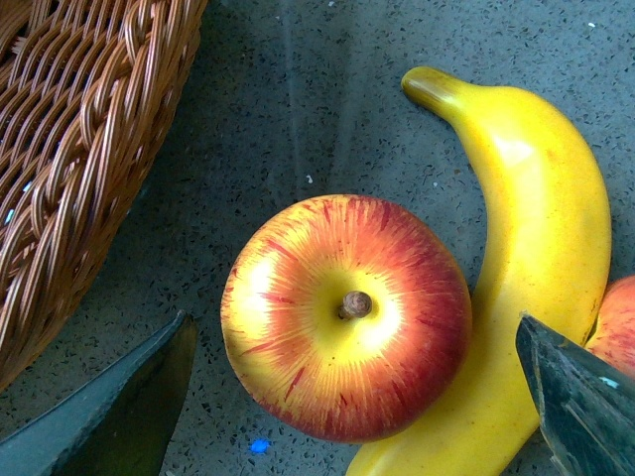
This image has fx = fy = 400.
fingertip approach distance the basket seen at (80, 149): 2.3 cm
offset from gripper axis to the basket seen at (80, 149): left 7.0 cm, then up 3.9 cm
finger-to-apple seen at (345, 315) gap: 0.4 cm
